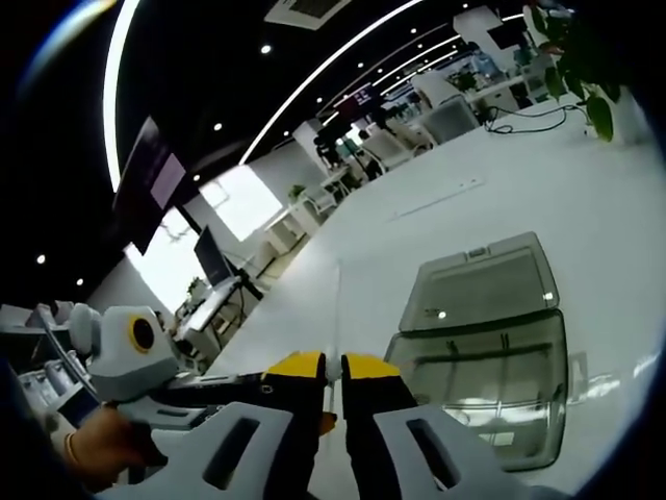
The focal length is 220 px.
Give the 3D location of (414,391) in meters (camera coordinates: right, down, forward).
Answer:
(0.080, 0.134, 0.176)

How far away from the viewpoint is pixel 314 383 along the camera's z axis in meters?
0.075

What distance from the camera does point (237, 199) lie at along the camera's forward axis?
15.999 ft

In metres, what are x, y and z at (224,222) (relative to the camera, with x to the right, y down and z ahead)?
(-2.533, -0.742, 4.616)

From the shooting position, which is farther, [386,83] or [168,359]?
[386,83]

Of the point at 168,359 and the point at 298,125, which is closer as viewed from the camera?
the point at 168,359

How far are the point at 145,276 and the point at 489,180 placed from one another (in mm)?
5091

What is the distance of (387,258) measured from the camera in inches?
16.58

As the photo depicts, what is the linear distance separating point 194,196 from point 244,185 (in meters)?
1.305

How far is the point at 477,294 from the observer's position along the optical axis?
0.187 m

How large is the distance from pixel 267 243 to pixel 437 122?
4400 millimetres

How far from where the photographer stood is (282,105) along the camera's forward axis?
13.005 ft

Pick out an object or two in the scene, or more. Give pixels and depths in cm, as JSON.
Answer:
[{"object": "box", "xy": [479, 365], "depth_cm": 15.0}]

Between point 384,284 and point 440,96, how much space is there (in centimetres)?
205.5

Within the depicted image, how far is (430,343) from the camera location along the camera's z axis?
0.610ft

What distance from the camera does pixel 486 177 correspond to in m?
0.383

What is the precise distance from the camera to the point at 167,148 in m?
0.563

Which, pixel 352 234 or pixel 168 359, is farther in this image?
pixel 352 234
